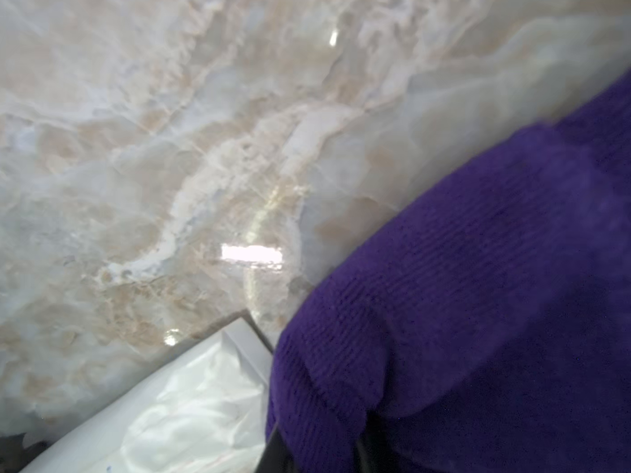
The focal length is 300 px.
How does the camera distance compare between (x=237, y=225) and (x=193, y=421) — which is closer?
(x=237, y=225)

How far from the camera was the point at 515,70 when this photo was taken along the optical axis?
6.3 cm

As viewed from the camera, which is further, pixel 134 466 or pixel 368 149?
pixel 134 466

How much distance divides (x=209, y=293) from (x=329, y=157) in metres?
0.056

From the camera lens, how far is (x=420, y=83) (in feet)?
0.220

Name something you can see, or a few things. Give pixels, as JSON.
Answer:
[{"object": "cloth", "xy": [572, 299]}]

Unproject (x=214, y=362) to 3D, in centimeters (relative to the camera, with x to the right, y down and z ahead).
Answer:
(-3.6, 4.2, 11.0)

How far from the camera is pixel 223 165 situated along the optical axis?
0.270 feet

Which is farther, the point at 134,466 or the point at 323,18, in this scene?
the point at 134,466

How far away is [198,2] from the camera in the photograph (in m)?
0.069

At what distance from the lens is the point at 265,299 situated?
9.7 centimetres

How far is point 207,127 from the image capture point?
79 mm

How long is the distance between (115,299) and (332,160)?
86 mm

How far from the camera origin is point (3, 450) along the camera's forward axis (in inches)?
5.07

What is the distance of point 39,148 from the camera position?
89 mm

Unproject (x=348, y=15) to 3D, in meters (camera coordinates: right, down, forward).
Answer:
(0.007, -0.044, 0.065)

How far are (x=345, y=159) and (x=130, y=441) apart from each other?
0.120 metres
